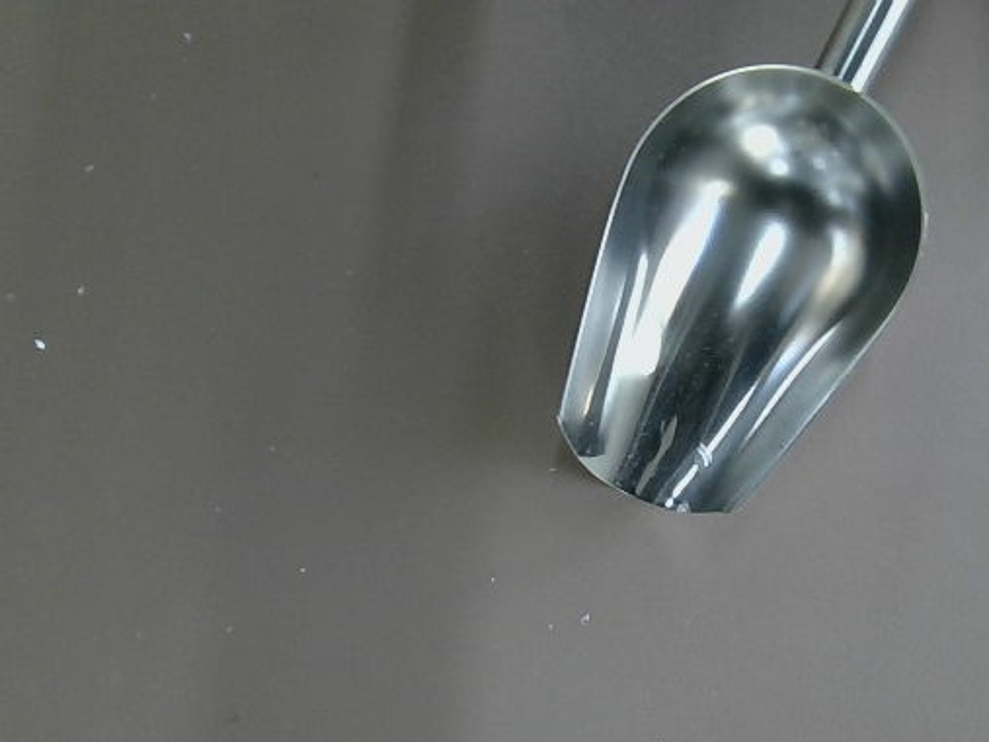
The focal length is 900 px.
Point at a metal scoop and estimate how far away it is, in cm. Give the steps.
Pixel: (761, 248)
Edges: (679, 509), (814, 71)
Apparent size = sqrt((814 - 679)**2 + (509 - 71)**2) = 458 px
True size ~ 14.5 cm
Depth = focal length * true size / apparent size = 900 * 14.5 / 458 = 28.5 cm
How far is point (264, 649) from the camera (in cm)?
31.9
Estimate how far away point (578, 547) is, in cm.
32.4
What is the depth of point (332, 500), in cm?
31.9
